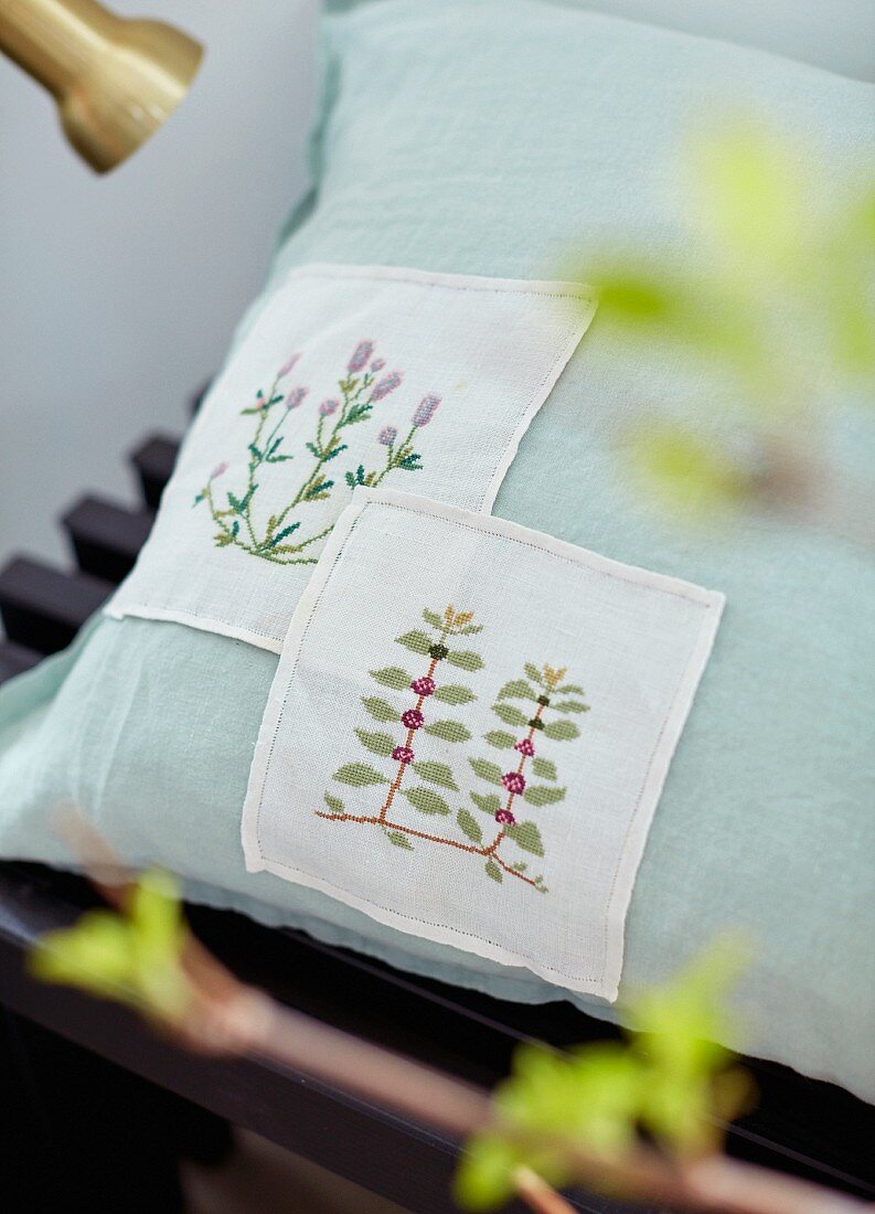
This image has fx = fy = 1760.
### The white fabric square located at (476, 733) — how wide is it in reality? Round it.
Probably around 18 cm.

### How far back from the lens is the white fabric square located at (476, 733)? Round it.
70 cm, roughly.

